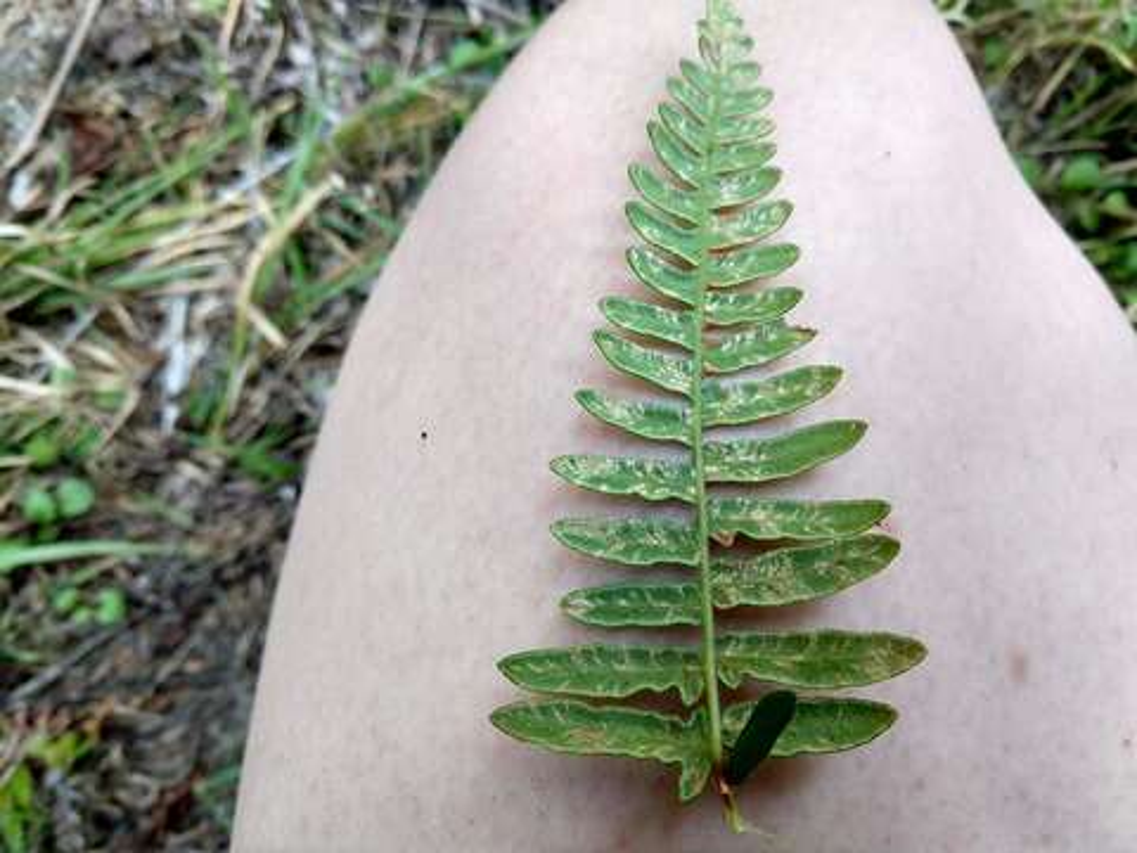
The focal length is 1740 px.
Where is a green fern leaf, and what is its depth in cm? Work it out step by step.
Location: (737, 584)
Edges: (569, 614), (898, 550)
Span in pixels = sqrt((898 - 569)**2 + (614 - 550)**2) = 335 px
Actual span ~ 5.4 cm
Distance = focal length * actual span / span in pixels = 1740 * 5.4 / 335 = 28.0 cm
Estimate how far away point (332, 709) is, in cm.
31.4
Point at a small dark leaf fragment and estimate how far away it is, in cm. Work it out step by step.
Location: (761, 733)
Edges: (728, 783), (787, 690)
Span in pixels = sqrt((787 - 728)**2 + (783 - 690)**2) = 110 px
Actual span ~ 1.6 cm
Distance = focal length * actual span / span in pixels = 1740 * 1.6 / 110 = 25.3 cm
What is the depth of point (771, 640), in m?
0.28
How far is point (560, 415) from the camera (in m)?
0.31
